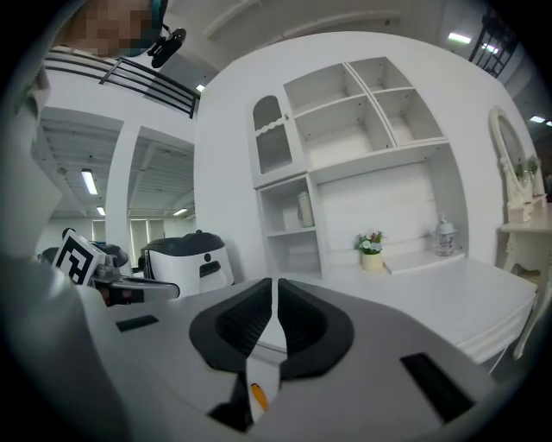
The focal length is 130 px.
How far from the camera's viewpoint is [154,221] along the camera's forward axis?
4345mm

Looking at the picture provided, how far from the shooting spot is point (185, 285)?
0.588 meters

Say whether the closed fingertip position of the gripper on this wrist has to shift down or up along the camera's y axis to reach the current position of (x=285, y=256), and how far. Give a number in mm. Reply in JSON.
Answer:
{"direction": "down", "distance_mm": 191}

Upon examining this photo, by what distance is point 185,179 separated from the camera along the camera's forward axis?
2881mm

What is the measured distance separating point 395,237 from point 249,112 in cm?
115.1

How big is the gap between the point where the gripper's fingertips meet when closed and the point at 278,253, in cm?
64.7

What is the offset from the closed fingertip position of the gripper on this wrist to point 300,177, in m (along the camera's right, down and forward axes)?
(0.114, -0.238, 0.467)

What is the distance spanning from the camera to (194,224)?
16.736 ft

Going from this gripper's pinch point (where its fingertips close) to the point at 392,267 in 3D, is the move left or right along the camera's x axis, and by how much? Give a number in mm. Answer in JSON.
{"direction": "right", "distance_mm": 525}

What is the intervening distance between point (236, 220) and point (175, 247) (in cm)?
53.8

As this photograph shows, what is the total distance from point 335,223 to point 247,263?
756 mm

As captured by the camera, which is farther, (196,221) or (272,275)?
(196,221)

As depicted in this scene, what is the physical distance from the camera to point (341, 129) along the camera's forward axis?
673mm

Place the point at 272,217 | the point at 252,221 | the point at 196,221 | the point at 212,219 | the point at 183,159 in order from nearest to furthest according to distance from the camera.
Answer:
the point at 272,217
the point at 252,221
the point at 212,219
the point at 196,221
the point at 183,159

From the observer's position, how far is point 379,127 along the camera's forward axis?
1.443 ft

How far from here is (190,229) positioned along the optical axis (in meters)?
5.082

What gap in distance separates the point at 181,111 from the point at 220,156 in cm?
153.7

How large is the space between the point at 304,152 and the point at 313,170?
0.109 metres

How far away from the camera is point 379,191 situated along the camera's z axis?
59.9 centimetres

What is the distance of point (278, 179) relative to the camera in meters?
0.611

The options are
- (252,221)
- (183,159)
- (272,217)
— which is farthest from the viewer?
(183,159)

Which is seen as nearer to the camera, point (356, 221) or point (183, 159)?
point (356, 221)

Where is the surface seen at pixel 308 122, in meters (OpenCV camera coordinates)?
(0.173, -0.527, 0.613)

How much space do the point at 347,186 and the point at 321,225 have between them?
0.310 meters

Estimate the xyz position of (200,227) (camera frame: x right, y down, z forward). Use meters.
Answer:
(-0.891, 0.109, 1.395)

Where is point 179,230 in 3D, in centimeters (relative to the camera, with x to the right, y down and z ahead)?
(-428.3, 52.7, 498.2)

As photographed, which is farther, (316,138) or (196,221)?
(196,221)
